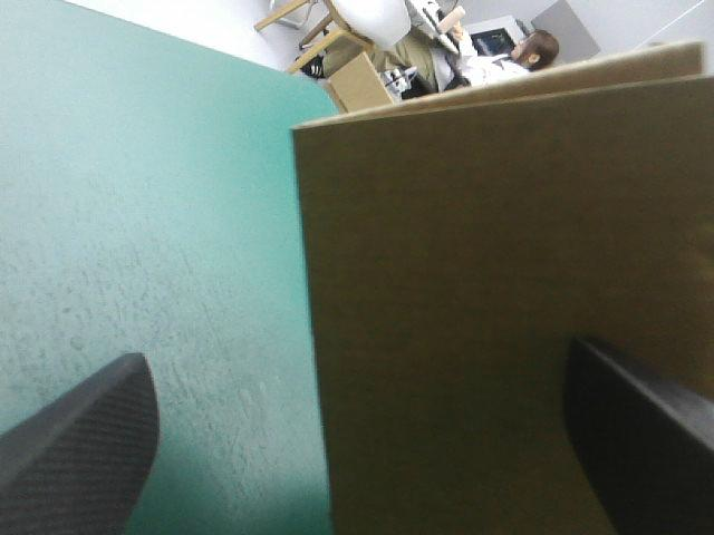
Input: How much lateral travel brings the tool tip in line with the brown cardboard box at pixel 489,225?
Output: right 2.7 cm
Input: In the direction the gripper is pointing, how far off is the brown cardboard box at pixel 489,225?
Output: 0.8 cm
